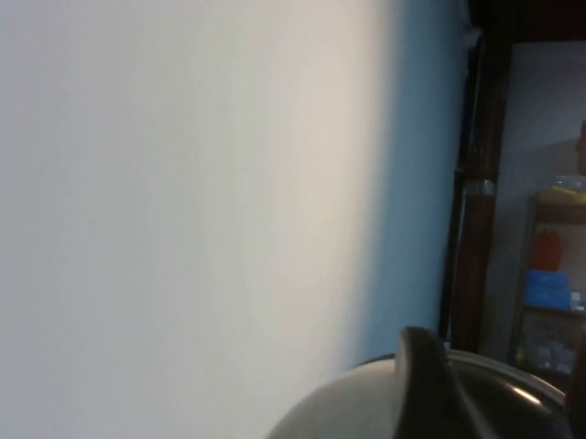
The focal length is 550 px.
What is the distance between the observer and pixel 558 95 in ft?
9.30

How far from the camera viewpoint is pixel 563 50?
9.335 feet

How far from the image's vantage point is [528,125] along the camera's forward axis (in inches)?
114.15

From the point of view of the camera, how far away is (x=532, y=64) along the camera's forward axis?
291.9 cm
